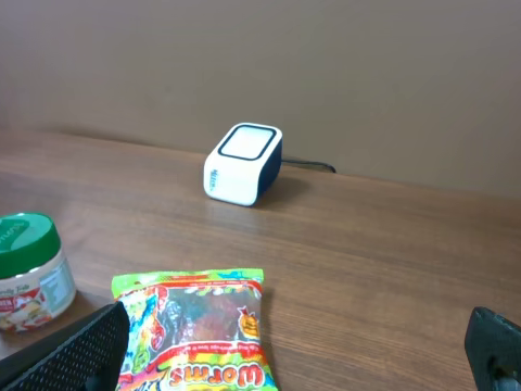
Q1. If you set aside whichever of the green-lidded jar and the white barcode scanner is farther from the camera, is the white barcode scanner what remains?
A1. no

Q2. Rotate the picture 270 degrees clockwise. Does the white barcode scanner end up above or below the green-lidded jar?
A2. above

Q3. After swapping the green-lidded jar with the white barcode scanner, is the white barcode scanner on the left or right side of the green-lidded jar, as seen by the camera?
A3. left

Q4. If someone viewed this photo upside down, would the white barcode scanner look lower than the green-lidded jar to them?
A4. yes

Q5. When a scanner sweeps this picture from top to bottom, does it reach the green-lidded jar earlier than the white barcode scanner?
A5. no

